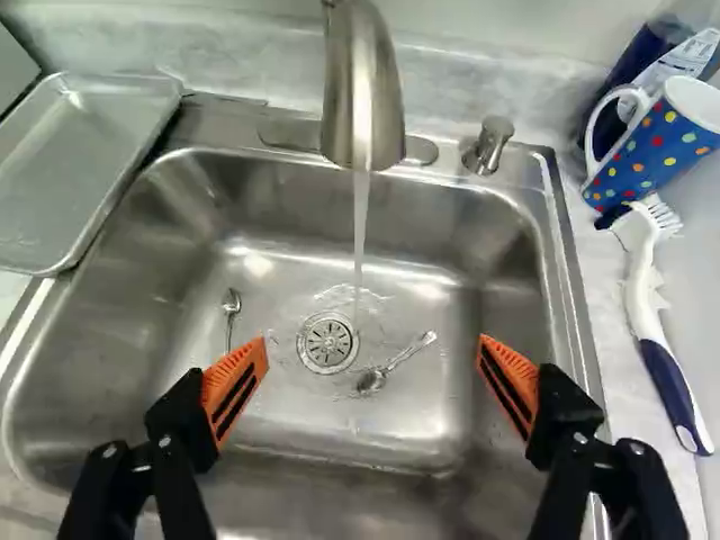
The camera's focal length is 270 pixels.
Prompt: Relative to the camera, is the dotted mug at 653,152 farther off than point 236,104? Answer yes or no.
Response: no

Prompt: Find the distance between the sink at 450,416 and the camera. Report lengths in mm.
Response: Roughly 434 mm from the viewpoint.

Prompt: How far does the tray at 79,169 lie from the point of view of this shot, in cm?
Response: Roughly 33.6 cm.

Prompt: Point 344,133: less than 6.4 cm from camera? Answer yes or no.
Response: no

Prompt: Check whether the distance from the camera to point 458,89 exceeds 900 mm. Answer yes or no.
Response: no

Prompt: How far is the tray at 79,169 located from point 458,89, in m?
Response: About 0.521 m.

